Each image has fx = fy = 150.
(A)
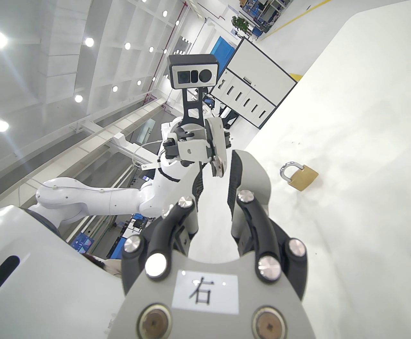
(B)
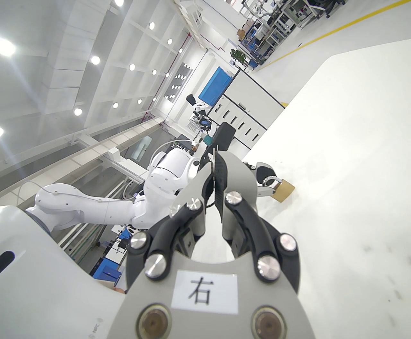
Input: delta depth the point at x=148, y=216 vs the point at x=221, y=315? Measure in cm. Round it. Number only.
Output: 53
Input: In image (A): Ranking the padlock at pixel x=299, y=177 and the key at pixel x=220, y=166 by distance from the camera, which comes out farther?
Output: padlock
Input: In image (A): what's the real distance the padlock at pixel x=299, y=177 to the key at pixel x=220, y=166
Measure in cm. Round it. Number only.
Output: 15
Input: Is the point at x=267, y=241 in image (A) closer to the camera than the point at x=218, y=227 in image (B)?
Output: yes
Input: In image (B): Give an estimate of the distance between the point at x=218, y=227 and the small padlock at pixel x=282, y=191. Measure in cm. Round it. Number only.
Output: 27
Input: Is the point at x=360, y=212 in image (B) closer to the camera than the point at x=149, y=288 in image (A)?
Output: no
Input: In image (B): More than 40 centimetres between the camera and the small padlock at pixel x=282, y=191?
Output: no
